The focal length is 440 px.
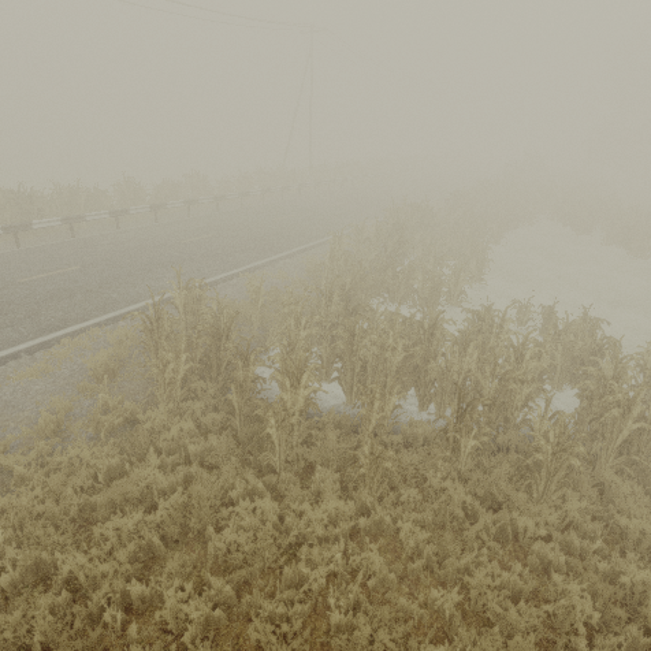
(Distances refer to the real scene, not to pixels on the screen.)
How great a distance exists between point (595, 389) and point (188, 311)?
8.20 metres

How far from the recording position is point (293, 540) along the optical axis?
5.85 metres

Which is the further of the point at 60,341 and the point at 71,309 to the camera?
the point at 71,309

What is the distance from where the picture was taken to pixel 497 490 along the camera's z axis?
641cm

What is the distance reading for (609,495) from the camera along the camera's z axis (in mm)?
6679

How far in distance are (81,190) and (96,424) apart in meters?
15.1

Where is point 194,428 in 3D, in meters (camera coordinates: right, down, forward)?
(-2.18, 1.73, 7.56)

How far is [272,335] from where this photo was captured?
10783 mm

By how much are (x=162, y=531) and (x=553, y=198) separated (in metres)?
34.8

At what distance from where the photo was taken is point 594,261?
2212 cm

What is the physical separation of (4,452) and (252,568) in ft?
14.8

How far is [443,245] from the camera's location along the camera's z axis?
724 inches

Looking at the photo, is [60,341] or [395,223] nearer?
[60,341]

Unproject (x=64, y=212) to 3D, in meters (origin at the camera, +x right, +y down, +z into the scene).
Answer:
(-11.12, -4.87, 19.30)

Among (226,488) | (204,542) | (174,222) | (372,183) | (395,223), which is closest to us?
(204,542)

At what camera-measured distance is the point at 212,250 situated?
16.6 meters

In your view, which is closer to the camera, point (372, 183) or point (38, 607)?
point (38, 607)

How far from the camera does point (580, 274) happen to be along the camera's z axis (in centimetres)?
2010

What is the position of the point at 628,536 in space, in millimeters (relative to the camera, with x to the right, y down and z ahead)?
(4085, 2835, 5739)

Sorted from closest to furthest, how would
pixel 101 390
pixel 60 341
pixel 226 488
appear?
pixel 226 488 → pixel 101 390 → pixel 60 341
